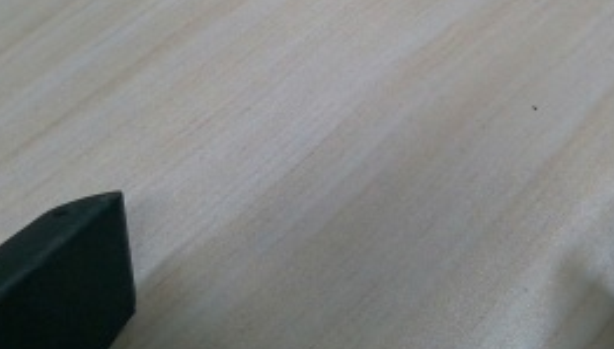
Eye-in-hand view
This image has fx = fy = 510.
Let me know the depth of point (x=601, y=139). Answer in mm.
=> 110 mm
Where along the depth axis is point (x=113, y=347), counting from the camera, in mm?
=> 95 mm
What's the camera depth reading for point (x=284, y=242), in mm?
=> 103 mm
